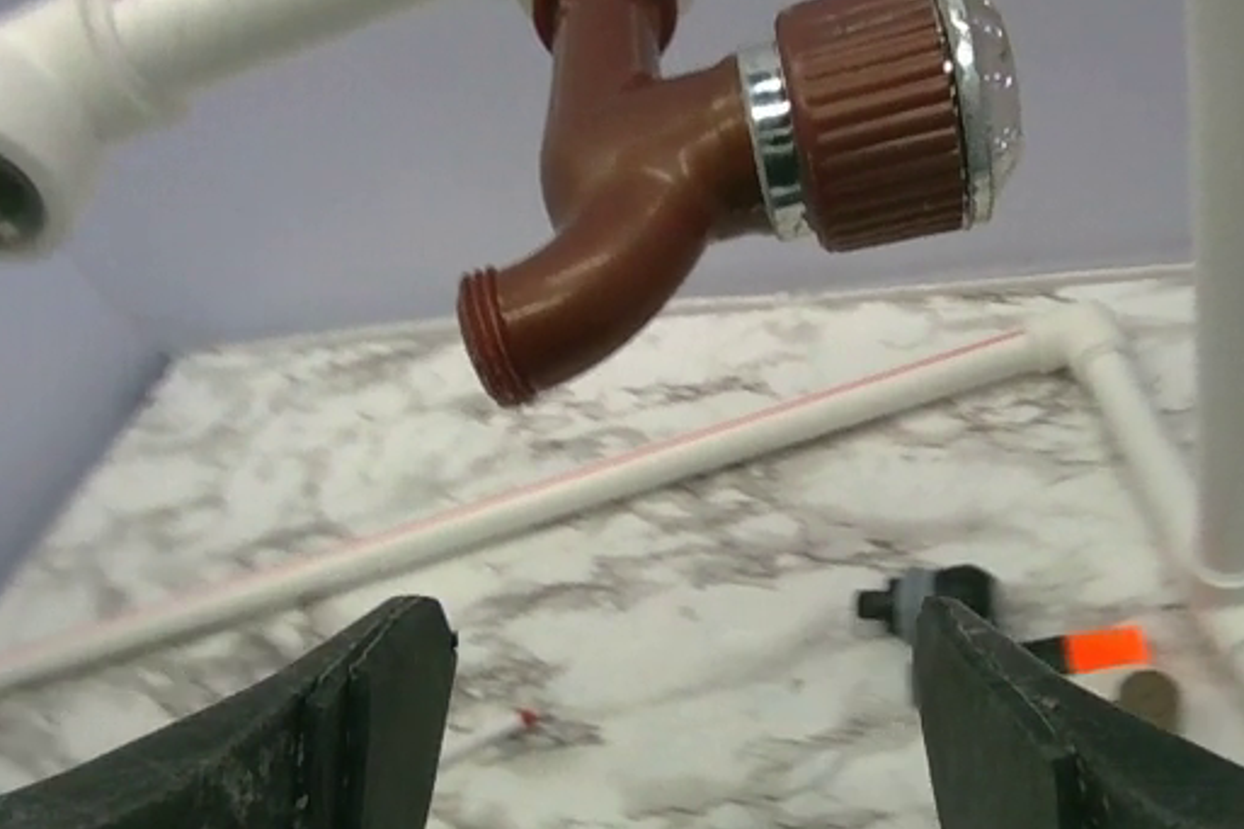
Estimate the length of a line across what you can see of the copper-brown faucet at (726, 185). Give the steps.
Physical size ≈ 6.4 cm
Opposite edges: (542, 155), (967, 226)
Size in the image = √((967 - 542)² + (226 - 155)²) = 431 px
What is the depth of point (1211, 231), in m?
0.30
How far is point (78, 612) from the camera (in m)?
0.74
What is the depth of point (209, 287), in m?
0.88
